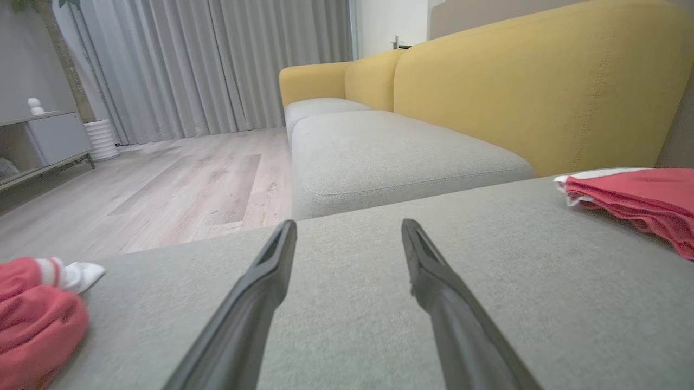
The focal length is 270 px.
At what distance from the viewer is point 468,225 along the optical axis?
0.289 meters

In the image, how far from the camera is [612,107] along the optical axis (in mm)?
533

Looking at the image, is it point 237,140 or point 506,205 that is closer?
point 506,205

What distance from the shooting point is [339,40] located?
3.231 metres

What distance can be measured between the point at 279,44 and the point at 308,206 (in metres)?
3.286

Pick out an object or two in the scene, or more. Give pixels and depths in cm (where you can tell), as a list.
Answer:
- yellow sofa (542, 81): 62.4 cm
- low cabinet (48, 136)

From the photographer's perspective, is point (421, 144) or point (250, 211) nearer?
point (421, 144)

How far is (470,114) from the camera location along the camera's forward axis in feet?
2.929

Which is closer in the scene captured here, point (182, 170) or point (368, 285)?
point (368, 285)

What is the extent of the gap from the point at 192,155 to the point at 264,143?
649 mm

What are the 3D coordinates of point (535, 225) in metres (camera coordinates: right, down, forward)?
(0.198, 0.019, 0.274)

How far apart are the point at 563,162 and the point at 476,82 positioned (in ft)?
1.289

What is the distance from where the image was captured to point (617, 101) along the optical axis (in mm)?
526

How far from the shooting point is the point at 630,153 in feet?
1.922

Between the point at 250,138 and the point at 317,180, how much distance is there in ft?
8.514

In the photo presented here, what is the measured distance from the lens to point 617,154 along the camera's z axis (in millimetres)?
580

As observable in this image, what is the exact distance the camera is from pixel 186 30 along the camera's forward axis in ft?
9.271

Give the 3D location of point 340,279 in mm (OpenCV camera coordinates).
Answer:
(-6, 62, 225)
